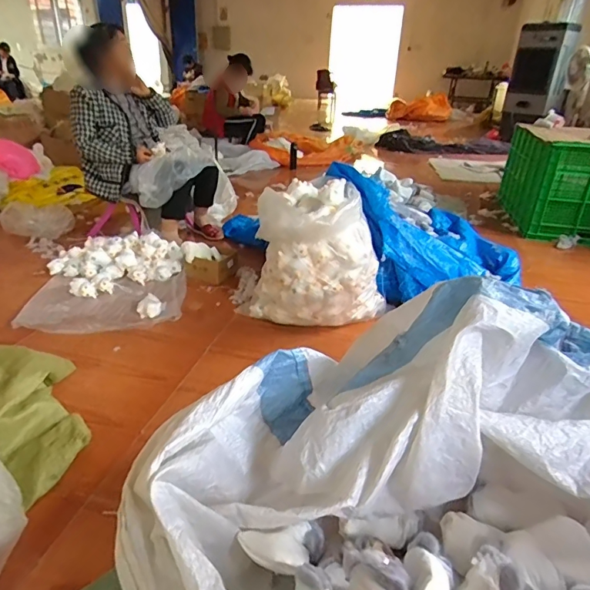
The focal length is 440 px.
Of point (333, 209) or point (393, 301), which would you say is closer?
point (333, 209)

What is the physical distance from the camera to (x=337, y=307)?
1.471 meters

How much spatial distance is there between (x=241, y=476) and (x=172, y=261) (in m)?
1.172

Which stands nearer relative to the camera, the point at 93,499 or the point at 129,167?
the point at 93,499

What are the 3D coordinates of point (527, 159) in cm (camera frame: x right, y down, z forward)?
(124.7, -73.0, 234.3)

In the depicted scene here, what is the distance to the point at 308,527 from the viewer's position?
0.791 metres

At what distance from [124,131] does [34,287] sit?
76.5 cm

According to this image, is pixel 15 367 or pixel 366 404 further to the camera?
pixel 15 367

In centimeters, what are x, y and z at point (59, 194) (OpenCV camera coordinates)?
(-133.6, -57.1, 247.9)

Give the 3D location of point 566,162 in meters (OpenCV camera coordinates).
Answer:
(1.394, -0.678, 2.241)

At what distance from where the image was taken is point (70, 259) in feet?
5.924

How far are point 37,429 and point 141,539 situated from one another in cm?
53.6

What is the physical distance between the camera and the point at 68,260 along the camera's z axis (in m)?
1.797

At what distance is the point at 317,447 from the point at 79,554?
0.497 metres

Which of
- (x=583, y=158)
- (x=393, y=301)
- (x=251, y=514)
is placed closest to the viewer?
(x=251, y=514)

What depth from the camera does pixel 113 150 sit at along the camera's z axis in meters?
1.903

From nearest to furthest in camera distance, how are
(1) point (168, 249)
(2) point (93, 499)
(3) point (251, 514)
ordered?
(3) point (251, 514) → (2) point (93, 499) → (1) point (168, 249)

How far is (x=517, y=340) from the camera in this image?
72.8 centimetres

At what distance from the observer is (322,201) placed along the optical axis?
1.409m

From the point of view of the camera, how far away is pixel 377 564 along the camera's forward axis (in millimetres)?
657

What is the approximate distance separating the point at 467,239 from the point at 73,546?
1.795 m

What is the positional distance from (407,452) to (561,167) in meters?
2.134

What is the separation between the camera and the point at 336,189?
1.425 meters
